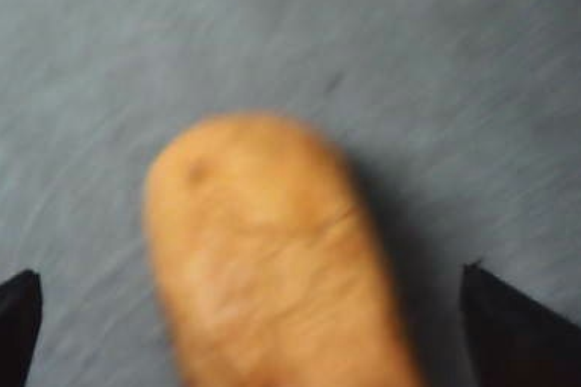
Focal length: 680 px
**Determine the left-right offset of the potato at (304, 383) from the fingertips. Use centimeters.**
Right 1.0 centimeters.

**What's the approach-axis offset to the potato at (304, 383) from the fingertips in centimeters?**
0.7 centimeters.

